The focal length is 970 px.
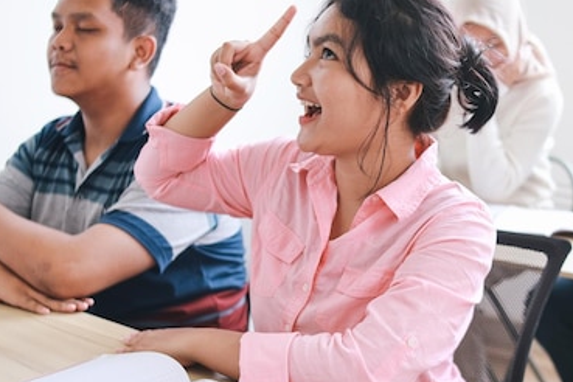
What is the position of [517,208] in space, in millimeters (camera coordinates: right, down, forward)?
(605, 46, 2506)

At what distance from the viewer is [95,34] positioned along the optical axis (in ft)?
6.92

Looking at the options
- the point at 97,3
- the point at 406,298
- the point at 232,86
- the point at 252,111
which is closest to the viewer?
the point at 406,298

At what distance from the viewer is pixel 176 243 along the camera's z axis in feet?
6.17

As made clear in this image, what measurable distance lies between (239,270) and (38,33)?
113 cm

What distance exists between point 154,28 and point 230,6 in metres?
1.17

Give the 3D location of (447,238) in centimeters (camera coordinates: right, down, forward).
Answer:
(22, 6, 131)

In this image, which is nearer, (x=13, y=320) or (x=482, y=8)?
(x=13, y=320)

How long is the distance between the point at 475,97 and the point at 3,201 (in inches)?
44.2

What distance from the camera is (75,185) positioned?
2080 mm

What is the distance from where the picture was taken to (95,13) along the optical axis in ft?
6.94

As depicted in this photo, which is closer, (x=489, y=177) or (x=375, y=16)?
(x=375, y=16)

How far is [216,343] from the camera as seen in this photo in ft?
4.32

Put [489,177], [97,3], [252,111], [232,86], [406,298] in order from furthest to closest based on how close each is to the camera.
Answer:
[252,111] → [489,177] → [97,3] → [232,86] → [406,298]

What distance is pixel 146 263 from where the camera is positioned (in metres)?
1.84

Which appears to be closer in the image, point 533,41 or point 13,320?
point 13,320

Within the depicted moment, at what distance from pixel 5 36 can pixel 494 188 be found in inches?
56.5

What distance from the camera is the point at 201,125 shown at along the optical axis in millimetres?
1614

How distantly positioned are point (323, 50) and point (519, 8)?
1594 millimetres

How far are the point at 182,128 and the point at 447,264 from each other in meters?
0.57

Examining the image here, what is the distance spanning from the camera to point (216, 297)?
2.03 metres

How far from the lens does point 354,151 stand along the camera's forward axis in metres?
1.45

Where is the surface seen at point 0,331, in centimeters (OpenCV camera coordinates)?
(-47, 23, 161)
